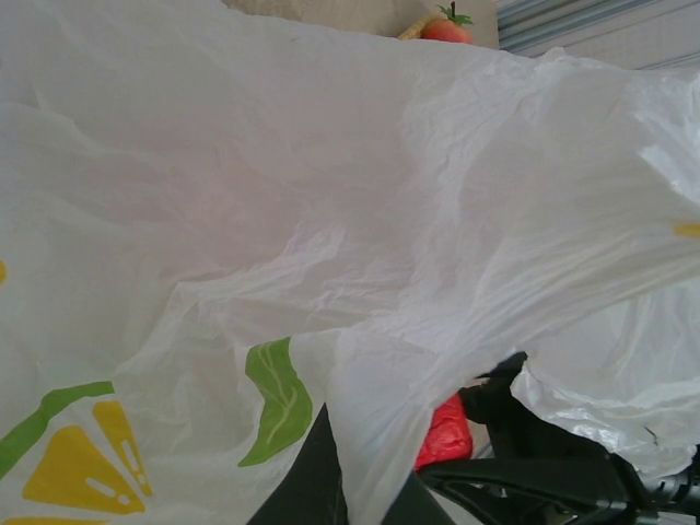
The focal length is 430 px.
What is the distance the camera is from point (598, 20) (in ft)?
2.27

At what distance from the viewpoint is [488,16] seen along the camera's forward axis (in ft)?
2.32

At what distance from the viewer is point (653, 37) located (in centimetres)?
65.3

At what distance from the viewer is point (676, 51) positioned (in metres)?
0.64

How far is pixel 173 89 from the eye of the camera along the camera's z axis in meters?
0.20

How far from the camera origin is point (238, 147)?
0.671ft

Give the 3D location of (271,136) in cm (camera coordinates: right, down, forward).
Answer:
(-3.5, -5.9, 20.4)

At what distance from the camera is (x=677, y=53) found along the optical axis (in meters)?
0.64

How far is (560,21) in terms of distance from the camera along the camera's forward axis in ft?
2.37

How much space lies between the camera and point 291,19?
13.68 inches

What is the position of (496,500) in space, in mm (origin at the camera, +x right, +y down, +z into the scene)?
(74, 118, 207)

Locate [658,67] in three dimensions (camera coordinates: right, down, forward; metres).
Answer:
(0.486, -0.298, 0.654)
